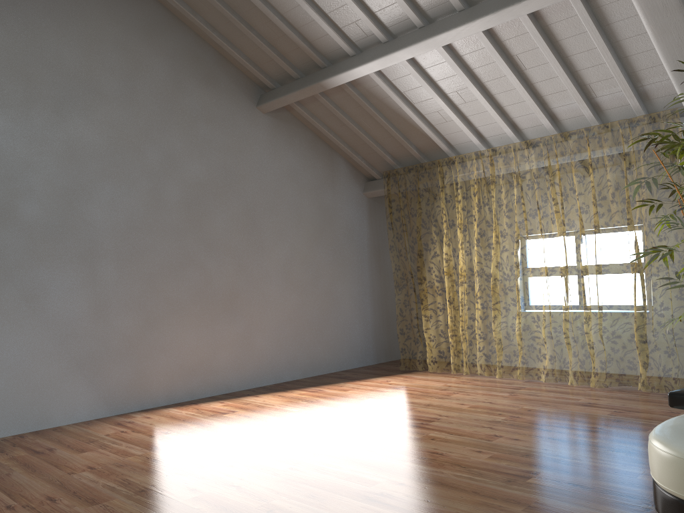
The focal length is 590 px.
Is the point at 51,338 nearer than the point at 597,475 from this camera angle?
No

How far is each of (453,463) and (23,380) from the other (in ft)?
12.0

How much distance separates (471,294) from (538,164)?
4008mm

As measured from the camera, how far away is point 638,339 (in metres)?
17.5

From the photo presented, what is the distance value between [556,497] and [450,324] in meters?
21.5

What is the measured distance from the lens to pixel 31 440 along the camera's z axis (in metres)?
4.72

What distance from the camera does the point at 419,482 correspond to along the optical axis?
332 centimetres

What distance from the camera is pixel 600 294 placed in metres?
18.5

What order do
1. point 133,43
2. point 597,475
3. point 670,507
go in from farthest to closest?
point 133,43 → point 597,475 → point 670,507

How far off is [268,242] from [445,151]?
2.37m

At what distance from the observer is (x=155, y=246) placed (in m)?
5.94

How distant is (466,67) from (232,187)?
9.21 ft

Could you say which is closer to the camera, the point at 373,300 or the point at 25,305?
the point at 25,305

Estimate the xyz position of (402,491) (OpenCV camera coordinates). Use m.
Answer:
(0.33, 1.27, 3.19)

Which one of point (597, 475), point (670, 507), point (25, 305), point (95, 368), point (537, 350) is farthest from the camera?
point (537, 350)

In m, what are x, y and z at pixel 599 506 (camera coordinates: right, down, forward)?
(1.25, 1.21, 2.86)

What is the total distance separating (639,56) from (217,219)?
4.37m

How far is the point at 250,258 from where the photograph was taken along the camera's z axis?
22.2 feet

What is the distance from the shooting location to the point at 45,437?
4790mm

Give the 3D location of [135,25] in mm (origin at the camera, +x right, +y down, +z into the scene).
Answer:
(-2071, -2326, 5954)

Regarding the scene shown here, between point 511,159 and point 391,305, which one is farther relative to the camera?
point 511,159

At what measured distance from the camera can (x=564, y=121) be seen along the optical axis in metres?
6.11

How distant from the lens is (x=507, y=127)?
20.8ft
